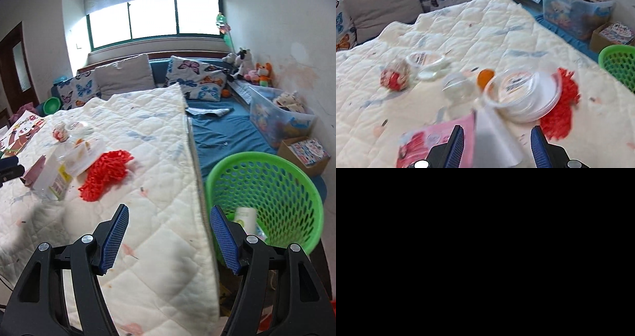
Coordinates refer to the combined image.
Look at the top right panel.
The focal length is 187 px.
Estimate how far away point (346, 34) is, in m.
1.10
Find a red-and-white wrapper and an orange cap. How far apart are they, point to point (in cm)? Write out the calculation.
Red-and-white wrapper: at (395, 79), depth ≈ 27.7 cm
Orange cap: at (486, 77), depth ≈ 25.5 cm
Difference in the image plane ≈ 15.3 cm
Depth difference = 27.7 - 25.5 = 2.2 cm
Straight-line distance = √(difference in the image plane² + depth difference²) = √(15.3² + 2.2²) = 15.5 cm
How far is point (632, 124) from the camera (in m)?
0.23
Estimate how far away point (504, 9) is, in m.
0.52
